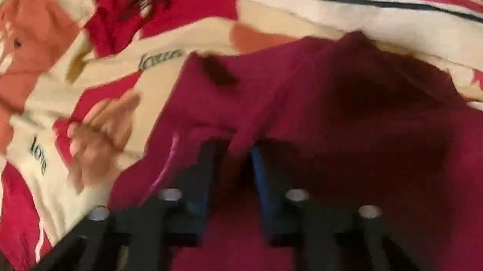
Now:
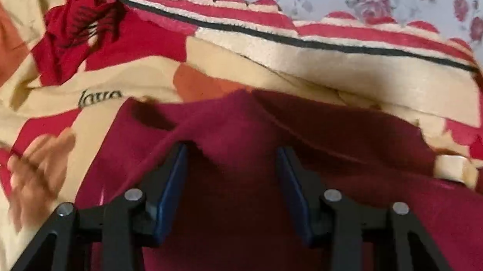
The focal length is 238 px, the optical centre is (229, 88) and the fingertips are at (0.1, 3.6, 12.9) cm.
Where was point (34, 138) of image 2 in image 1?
[94, 104]
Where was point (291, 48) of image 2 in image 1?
[332, 5]
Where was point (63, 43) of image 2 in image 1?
[116, 16]
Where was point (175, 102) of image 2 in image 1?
[236, 54]
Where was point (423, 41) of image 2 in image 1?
out of view
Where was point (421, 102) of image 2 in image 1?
[451, 53]
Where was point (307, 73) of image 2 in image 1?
[348, 26]
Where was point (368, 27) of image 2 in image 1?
out of view
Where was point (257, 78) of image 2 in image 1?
[305, 32]
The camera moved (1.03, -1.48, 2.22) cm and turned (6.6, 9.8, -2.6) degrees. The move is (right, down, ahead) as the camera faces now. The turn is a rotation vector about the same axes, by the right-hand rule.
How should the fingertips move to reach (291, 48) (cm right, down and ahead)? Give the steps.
Match in image 1: (332, 5)
Lens distortion: too large to triangulate
Depth by eye ≈ 17.5 cm
Right of the camera ≈ 4.7 cm
Down from the camera ≈ -3.0 cm
Offset = (right, down, depth) - fingertips = (4.7, -3.0, 17.5) - (0.1, 3.6, 12.9) = (4.6, -6.6, 4.6) cm
If I closed now, would that point be between the fingertips? no
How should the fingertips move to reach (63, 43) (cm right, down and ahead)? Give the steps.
Match in image 1: (116, 16)
Lens distortion: large, but it mostly cancels out here
Without the rotation = (116, 16) rotated by (-6.6, -9.8, 2.6) degrees = (69, 33)
Shift in y = 33 - 43 = -10 px
Pixels from centre = 33 - 88 = -55 px
Depth = (focal length * move down - pixels from centre * move ahead) / shift = (238 * (-1.48) - (-55) * 2.22) / (-10) = (-352.24 - (-122.1)) / (-10) = -230.14 / (-10) = 23.0 cm
Right of the camera ≈ -19.8 cm
Down from the camera ≈ -5.4 cm
Offset = (right, down, depth) - fingertips = (-19.8, -5.4, 23.0) - (0.1, 3.6, 12.9) = (-19.9, -9.0, 10.1) cm
If I closed now, would that point be between the fingertips? no
